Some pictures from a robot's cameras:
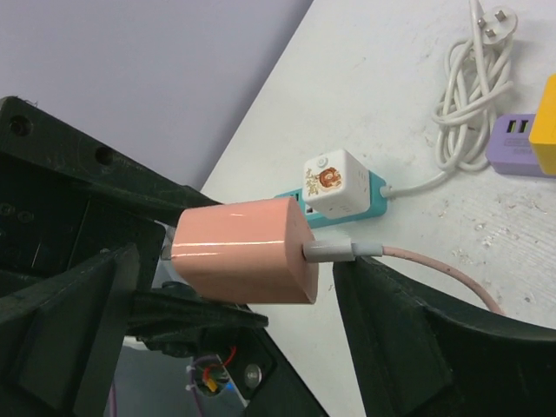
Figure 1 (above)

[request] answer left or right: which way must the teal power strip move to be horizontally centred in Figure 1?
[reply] left
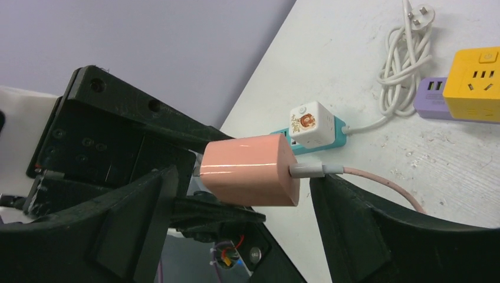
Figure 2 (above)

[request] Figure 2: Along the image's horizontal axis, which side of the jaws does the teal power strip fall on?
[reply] right
